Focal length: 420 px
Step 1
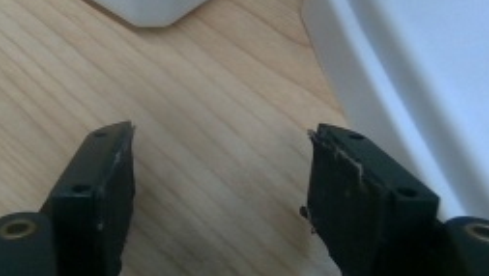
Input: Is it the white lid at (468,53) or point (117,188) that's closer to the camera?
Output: point (117,188)
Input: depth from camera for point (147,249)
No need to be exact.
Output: 10 centimeters
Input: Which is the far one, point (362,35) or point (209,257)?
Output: point (362,35)
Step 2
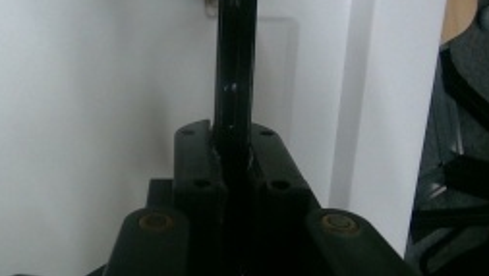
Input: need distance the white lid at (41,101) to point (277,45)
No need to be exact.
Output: 12 centimeters
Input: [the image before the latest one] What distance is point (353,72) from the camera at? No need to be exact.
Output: 13 centimeters
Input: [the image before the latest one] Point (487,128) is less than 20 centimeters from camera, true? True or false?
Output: true
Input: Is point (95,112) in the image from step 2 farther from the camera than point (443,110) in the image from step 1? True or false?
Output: true
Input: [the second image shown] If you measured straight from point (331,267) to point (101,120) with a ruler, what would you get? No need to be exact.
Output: 15 centimeters
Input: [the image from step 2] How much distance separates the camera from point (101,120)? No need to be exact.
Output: 19 centimeters
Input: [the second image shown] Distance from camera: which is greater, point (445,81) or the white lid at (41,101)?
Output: point (445,81)
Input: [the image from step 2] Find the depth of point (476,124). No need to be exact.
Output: 138 centimeters
